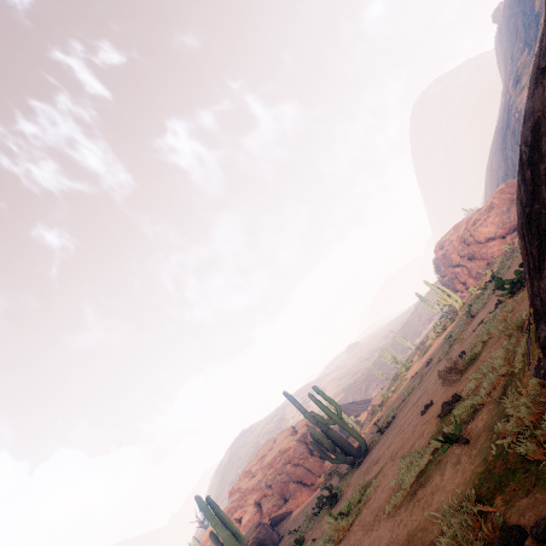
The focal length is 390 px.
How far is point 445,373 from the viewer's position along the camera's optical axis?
886 centimetres

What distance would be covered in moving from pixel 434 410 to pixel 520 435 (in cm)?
559

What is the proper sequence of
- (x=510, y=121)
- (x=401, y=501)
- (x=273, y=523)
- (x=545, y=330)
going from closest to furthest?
(x=545, y=330) → (x=401, y=501) → (x=273, y=523) → (x=510, y=121)

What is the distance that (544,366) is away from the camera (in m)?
3.73

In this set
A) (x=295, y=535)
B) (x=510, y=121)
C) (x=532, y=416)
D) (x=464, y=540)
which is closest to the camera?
(x=464, y=540)

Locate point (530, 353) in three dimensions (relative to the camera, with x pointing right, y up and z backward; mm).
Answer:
(2770, -876, -4177)

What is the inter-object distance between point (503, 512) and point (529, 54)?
7381 centimetres

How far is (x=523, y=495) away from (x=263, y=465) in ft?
87.4

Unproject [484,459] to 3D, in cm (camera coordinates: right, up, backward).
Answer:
(218, -193, -395)

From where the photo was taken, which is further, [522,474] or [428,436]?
[428,436]

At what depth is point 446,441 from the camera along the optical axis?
4640 millimetres

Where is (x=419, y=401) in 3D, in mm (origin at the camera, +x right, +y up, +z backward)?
(4489, -3968, -11749)

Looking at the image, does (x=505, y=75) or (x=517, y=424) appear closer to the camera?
(x=517, y=424)

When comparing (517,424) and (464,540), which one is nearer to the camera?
(464,540)

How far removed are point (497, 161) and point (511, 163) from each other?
1161 cm

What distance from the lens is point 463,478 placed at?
13.4 ft

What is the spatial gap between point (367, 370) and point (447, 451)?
72.6m

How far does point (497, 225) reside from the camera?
1227 inches

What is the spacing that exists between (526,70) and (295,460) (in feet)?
206

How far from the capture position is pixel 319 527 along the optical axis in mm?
11320

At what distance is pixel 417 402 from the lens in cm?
1203

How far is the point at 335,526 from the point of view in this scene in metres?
7.41

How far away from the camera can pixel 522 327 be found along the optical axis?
5.67m
